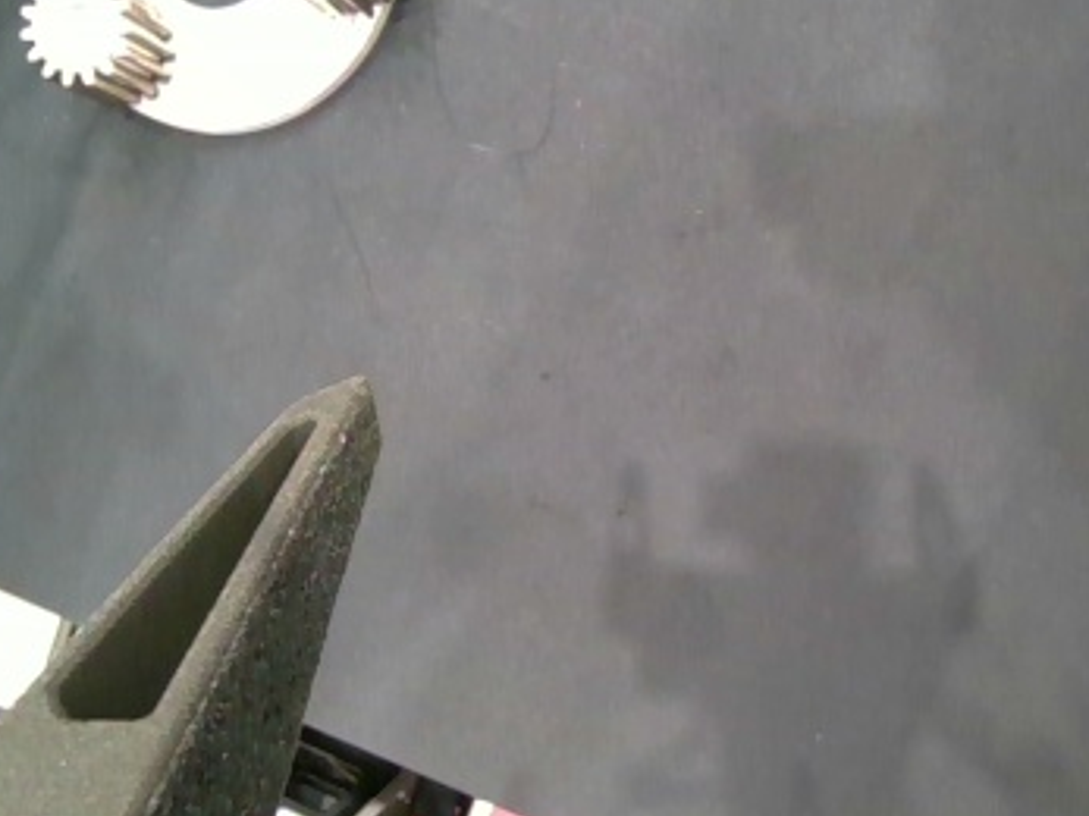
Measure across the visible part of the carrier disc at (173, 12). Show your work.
Actual size ~ 13.7 cm
Edges: (23, 12), (390, 12)
Apparent size = 390 - 23 = 367 px
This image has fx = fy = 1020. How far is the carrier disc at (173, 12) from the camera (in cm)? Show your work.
Distance from the camera = focal length * actual size / apparent size = 1020 * 13.7 / 367 = 38.1 cm
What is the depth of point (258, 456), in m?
0.108
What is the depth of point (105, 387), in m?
0.396
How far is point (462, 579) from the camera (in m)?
0.384
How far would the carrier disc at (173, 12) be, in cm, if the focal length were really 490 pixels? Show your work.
Distance from the camera = focal length * actual size / apparent size = 490 * 13.7 / 367 = 18.3 cm
